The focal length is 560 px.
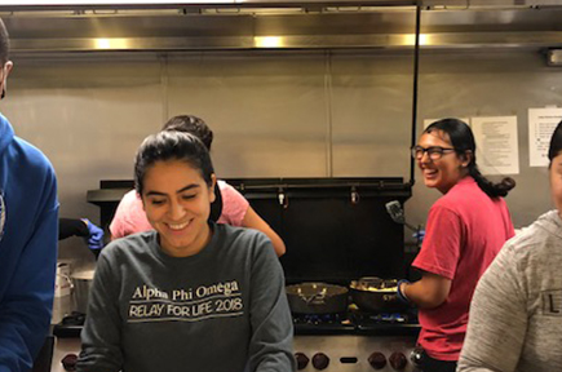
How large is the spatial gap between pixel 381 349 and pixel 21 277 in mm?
1463

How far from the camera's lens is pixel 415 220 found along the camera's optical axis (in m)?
2.87

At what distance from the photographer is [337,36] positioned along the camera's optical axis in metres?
2.84

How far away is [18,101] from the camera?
9.51 feet

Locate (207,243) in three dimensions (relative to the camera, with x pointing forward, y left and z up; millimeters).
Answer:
(1250, 166, -129)

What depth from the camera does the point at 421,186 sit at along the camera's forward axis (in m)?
2.87

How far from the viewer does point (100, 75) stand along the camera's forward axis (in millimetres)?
2900

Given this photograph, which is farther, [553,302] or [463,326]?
[463,326]

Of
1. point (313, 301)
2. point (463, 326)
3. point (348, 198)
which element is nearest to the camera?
point (463, 326)

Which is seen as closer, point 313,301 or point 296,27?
point 313,301

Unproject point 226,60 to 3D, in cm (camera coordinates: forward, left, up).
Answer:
(290, 28, 64)

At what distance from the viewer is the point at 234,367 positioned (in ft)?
3.82

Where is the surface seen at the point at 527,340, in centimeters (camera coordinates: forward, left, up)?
(108, -48, -30)

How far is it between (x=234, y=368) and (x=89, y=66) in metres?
2.19

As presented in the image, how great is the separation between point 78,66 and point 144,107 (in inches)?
15.8

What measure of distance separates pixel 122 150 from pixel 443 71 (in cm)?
170

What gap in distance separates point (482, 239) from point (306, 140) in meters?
1.23

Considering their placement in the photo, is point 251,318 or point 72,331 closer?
point 251,318

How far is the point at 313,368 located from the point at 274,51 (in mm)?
1559

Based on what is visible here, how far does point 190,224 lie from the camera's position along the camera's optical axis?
1180 mm

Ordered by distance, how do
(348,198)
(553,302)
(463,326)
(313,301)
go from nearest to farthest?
(553,302) → (463,326) → (313,301) → (348,198)

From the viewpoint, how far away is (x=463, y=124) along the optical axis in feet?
6.84

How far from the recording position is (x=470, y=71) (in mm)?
2913
